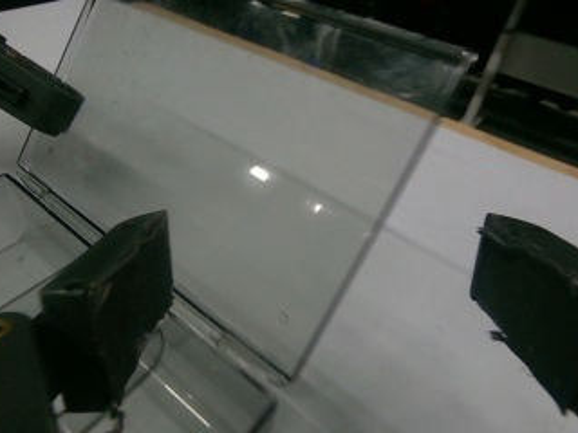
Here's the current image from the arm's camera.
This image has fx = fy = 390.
Do you have the lid in sight? Write 1 for yes and 0 for no.
Answer:
1
Distance between the spot at 560,127 and the spot at 306,376 please
Use centimeters. Number only.
Answer:
189
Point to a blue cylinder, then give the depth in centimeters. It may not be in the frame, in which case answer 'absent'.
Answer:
absent
